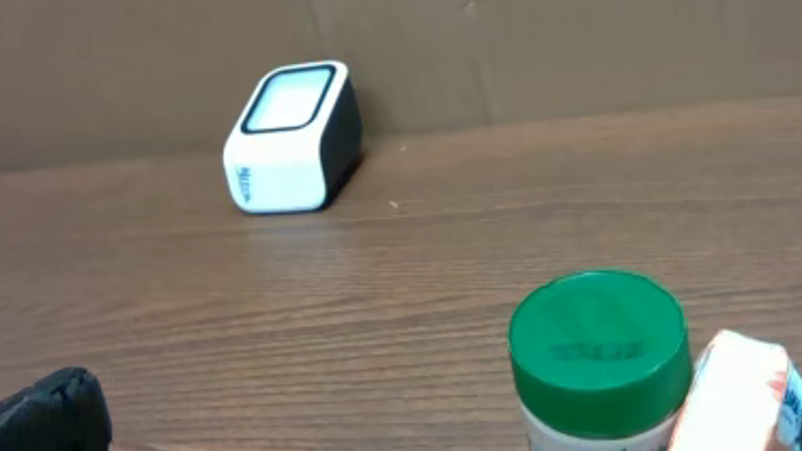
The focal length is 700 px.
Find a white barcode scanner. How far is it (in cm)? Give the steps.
Pixel: (293, 147)
Endpoints: (228, 136), (360, 136)
Apparent size = 360 - 228 = 132 px
Real size ≈ 11.0 cm
Depth = focal length · real size / apparent size = 700 · 11.0 / 132 = 58.3 cm
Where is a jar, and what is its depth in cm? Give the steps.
Pixel: (598, 325)
Endpoints: (525, 417), (685, 394)
Apparent size = √((685 - 525)² + (417 - 394)²) = 162 px
Real size ≈ 5.6 cm
Depth = focal length · real size / apparent size = 700 · 5.6 / 162 = 24.2 cm
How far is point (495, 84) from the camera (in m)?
0.646
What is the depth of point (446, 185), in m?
0.562
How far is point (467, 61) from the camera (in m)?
0.642
